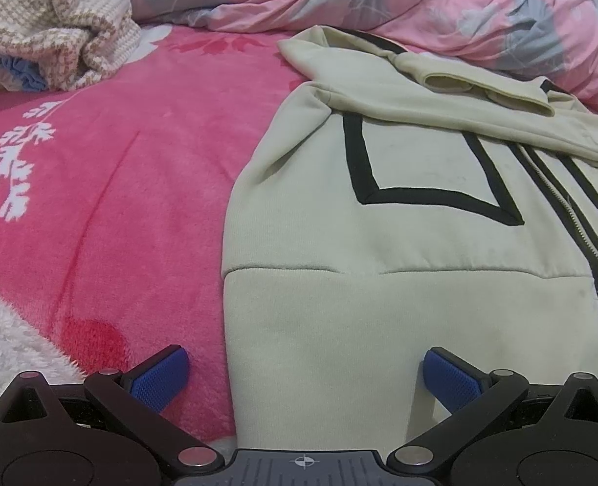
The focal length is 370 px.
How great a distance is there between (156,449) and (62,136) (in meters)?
0.27

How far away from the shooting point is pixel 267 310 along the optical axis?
142 millimetres

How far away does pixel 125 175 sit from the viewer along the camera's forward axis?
20.7cm

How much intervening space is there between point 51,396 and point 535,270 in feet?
0.69

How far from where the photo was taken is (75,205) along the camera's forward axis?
7.40 inches

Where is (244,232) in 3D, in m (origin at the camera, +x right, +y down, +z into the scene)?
(-0.025, -0.005, 0.166)

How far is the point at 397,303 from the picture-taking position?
14.7 cm

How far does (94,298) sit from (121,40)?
0.44 meters

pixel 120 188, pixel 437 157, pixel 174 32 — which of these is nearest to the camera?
pixel 120 188

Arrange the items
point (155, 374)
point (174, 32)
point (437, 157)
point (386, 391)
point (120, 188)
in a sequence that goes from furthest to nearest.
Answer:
point (174, 32) → point (437, 157) → point (120, 188) → point (386, 391) → point (155, 374)

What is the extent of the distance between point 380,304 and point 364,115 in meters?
0.19

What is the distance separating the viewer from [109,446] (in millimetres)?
56

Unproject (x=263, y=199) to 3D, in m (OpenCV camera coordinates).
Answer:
(-0.018, -0.022, 0.184)

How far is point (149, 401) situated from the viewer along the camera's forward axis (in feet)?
0.32

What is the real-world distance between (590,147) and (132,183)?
416mm

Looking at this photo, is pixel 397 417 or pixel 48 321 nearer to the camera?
pixel 397 417

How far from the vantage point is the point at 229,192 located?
0.20 meters

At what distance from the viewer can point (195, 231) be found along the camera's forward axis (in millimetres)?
180

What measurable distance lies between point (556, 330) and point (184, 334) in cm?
17.3

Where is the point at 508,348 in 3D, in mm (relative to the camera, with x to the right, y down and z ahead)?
(91, 45, 136)

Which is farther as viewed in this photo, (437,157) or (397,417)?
(437,157)

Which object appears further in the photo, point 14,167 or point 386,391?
point 14,167

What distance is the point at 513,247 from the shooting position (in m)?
0.17
